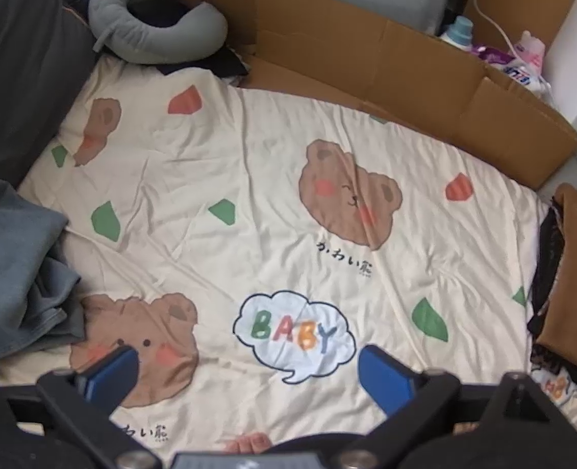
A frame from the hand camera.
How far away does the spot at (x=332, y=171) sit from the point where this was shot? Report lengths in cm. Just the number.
68.6
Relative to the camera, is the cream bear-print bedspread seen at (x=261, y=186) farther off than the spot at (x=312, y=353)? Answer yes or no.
yes
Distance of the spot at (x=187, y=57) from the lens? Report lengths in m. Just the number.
0.703
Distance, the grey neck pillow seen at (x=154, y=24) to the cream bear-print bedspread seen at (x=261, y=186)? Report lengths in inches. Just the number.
16.4
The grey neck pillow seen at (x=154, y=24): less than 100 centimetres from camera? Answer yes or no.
yes
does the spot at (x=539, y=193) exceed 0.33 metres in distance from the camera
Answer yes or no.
yes
